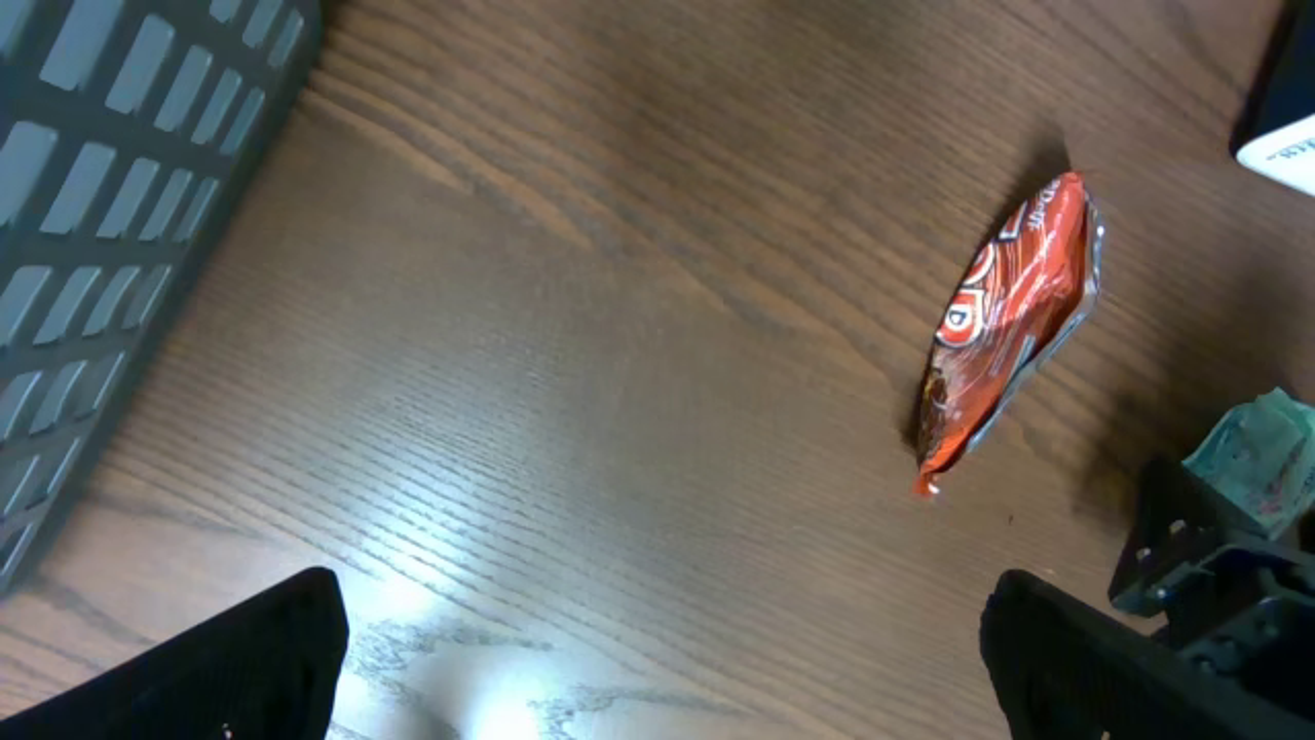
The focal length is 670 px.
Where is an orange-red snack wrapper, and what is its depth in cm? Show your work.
Location: (1024, 297)
Edges: (954, 296), (1037, 367)
Apparent size = √((1037 - 954)² + (367 - 296)²) = 109 px
Physical size ≈ 5.1 cm
Depth = focal length × physical size / apparent size = 670 × 5.1 / 109 = 31.3 cm
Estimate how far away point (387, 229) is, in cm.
30.0
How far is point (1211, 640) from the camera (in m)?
0.255
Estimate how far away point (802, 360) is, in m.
0.328
